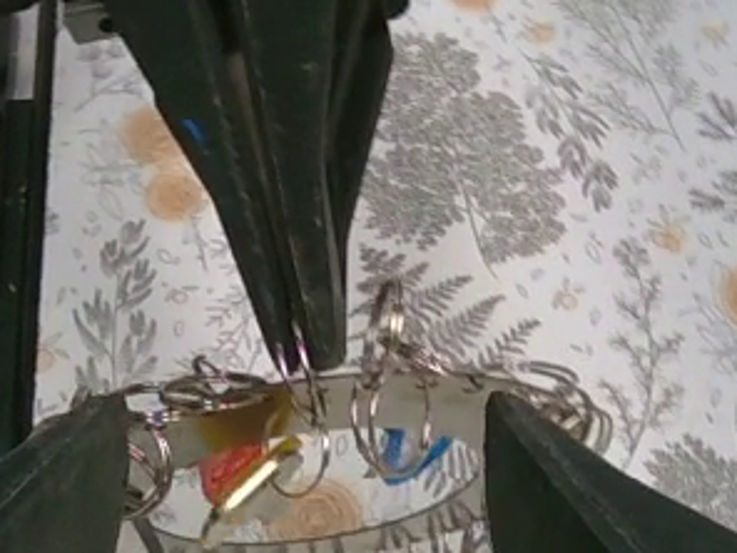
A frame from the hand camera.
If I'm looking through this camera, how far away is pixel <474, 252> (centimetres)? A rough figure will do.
47
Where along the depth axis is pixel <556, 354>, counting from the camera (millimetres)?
444
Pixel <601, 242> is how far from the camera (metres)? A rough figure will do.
0.48
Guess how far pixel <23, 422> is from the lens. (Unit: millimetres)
407
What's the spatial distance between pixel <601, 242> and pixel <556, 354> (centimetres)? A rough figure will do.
7
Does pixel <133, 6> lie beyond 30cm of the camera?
no
